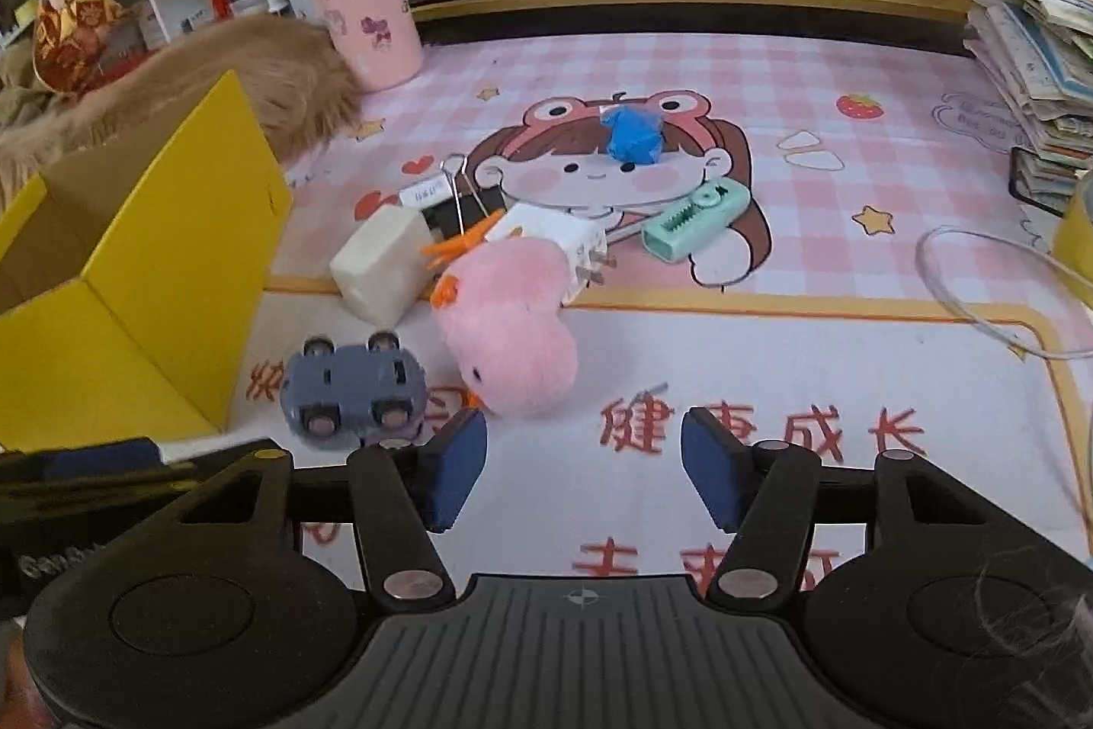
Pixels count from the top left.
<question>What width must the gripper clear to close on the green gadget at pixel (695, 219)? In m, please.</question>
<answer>roughly 0.027 m</answer>
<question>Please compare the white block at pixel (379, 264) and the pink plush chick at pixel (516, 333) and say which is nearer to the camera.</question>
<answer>the pink plush chick</answer>
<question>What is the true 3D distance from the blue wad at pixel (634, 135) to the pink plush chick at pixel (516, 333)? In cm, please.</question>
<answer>roughly 18.0 cm</answer>
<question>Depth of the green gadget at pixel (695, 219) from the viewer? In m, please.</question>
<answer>roughly 0.293 m</answer>
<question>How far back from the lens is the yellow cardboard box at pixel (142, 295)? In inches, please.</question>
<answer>roughly 8.1 in</answer>
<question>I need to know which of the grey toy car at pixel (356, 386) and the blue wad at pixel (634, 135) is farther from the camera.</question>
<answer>the blue wad</answer>
